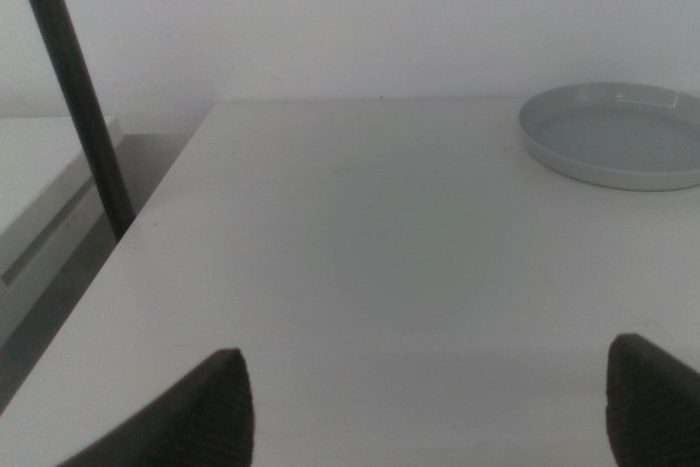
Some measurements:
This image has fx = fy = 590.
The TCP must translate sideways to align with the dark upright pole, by 22.5 centimeters to the left.
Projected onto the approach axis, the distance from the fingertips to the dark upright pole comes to 30.0 centimeters.
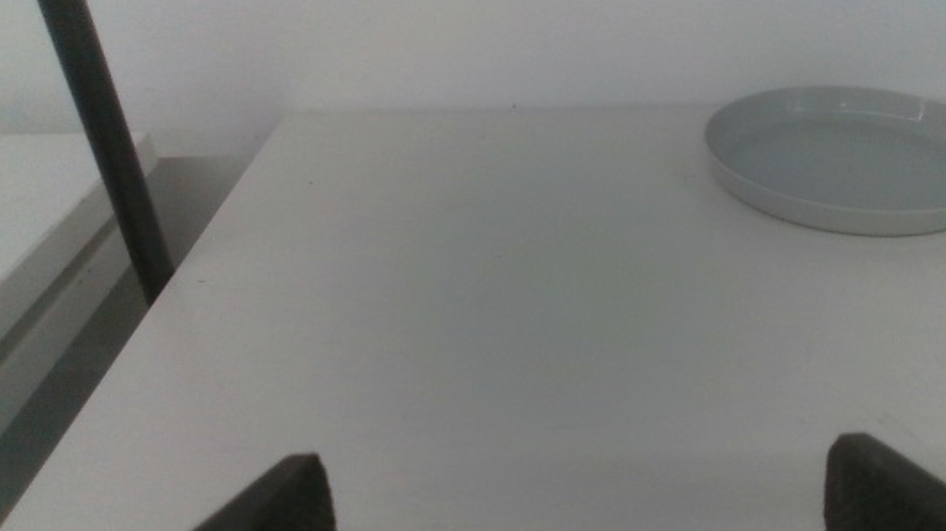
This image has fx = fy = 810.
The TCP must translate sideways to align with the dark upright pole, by 22.7 centimeters to the left.
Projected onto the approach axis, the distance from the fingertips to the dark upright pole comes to 29.8 centimeters.
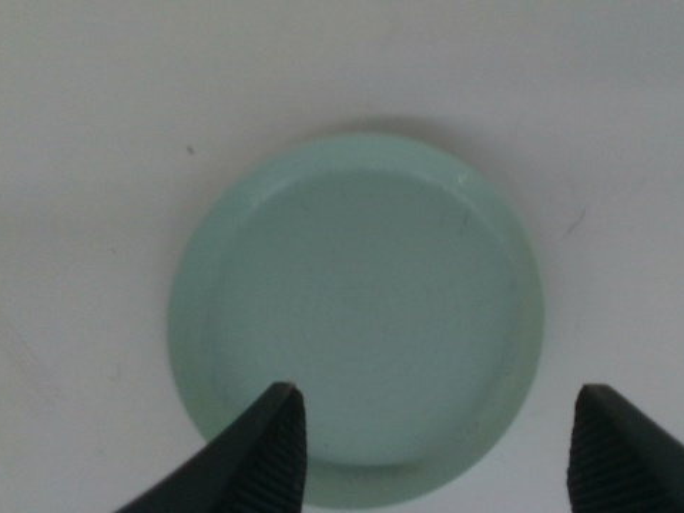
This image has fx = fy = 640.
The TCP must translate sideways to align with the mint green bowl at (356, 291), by 2.9 centimeters to the left.
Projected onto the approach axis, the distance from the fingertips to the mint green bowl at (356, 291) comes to 20.1 centimeters.
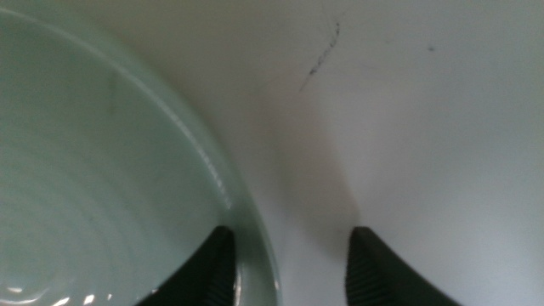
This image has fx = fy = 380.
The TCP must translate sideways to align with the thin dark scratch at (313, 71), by 0.5 centimeters to the right.
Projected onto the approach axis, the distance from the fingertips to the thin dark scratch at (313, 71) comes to 0.6 centimeters.
